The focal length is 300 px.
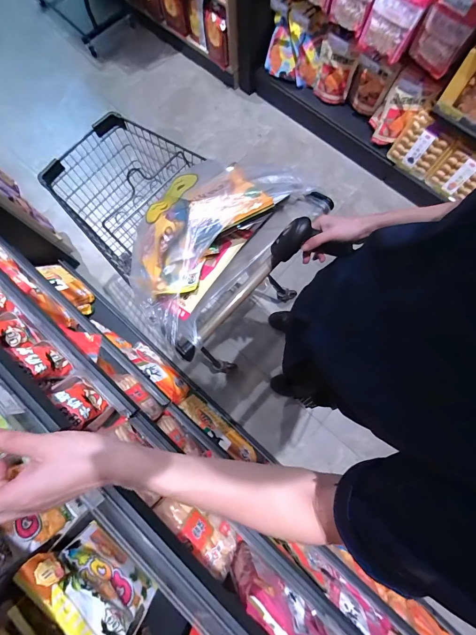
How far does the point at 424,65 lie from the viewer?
4.211 feet

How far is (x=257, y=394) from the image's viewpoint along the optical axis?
4.881 ft

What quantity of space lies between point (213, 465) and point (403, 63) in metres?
1.798

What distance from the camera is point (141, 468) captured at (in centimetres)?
29.4

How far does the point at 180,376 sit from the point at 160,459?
1.049m

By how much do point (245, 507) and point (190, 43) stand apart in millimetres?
2459

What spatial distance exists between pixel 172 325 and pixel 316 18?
5.516 feet

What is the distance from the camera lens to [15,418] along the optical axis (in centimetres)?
37.2

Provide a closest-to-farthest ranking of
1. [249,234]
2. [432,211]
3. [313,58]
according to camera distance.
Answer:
[432,211] < [249,234] < [313,58]

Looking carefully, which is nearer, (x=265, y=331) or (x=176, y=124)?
(x=265, y=331)

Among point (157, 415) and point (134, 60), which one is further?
point (134, 60)

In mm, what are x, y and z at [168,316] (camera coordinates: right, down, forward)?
(-142, -2, 617)

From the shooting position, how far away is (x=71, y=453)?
11.34 inches

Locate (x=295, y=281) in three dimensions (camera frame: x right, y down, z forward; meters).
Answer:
(0.285, -0.178, 1.507)

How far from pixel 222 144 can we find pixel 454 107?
1.153m

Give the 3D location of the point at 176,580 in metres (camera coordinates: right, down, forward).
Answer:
(-0.073, 0.314, 0.363)

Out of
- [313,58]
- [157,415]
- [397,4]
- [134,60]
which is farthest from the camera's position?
[134,60]

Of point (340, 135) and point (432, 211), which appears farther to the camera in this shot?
point (340, 135)

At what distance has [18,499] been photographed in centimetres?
26.7

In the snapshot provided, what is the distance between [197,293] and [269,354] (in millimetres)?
985

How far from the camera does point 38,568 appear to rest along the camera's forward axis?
10.85 inches

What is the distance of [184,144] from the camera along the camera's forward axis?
1794 mm

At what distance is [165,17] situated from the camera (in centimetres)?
184.0
